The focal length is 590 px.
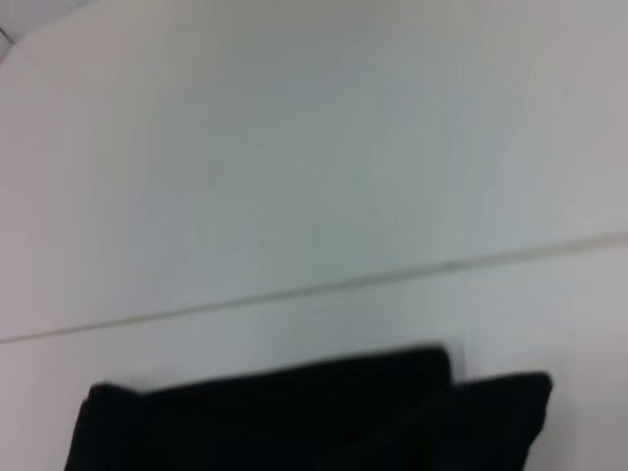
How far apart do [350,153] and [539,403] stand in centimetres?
23.1

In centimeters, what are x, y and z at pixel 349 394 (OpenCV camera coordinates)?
(1.6, 8.3, 31.3)

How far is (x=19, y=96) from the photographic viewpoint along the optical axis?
81.2 centimetres

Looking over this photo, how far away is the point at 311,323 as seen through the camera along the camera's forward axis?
0.356m

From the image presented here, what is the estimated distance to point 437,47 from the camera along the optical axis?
0.468 meters

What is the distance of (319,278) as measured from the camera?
1.233ft

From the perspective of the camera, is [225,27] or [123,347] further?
[225,27]

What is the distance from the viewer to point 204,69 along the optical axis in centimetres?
62.2

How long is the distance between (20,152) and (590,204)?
2.054 ft

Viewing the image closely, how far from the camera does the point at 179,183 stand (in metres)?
0.512

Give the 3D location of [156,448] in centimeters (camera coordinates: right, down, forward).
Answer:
(-9.4, 12.2, 34.6)

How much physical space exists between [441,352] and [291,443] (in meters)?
0.091

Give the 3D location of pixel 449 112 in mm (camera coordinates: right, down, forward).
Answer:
(91, -87, 416)

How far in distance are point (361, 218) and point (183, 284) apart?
13.9 cm

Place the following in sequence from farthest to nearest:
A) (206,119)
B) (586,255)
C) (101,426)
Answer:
(206,119)
(101,426)
(586,255)

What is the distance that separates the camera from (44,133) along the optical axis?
700 mm

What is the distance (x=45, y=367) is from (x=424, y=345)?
0.934 feet

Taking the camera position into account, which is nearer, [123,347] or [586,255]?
[586,255]

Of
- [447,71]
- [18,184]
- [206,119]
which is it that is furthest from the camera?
[18,184]

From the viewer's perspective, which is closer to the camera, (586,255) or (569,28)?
(586,255)

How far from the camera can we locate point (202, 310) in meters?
0.404

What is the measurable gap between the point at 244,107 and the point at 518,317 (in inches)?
13.10

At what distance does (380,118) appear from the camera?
446mm
